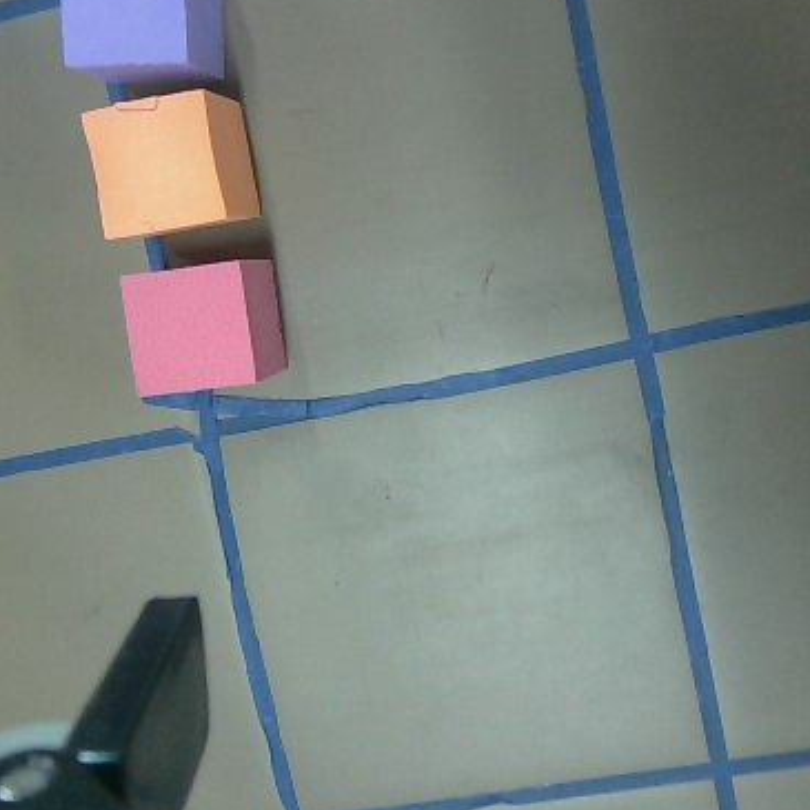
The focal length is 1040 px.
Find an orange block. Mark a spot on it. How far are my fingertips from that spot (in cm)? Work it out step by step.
Where the fingertips would meet: at (517, 606), depth ≈ 15.9 cm
Orange block: at (169, 156), depth ≈ 48.0 cm
Forward = object depth − fingertip depth = 48.0 − 15.9 = 32.1 cm
Right of the fingertips ≈ -13.8 cm
Down from the fingertips ≈ -13.0 cm
Total distance = √(forward² + right² + down²) = √(32.1² + (-13.8)² + (-13.0)²) = 37.3 cm
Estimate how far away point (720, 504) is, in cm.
53.5
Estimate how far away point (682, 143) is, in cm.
51.1
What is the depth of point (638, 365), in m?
0.530
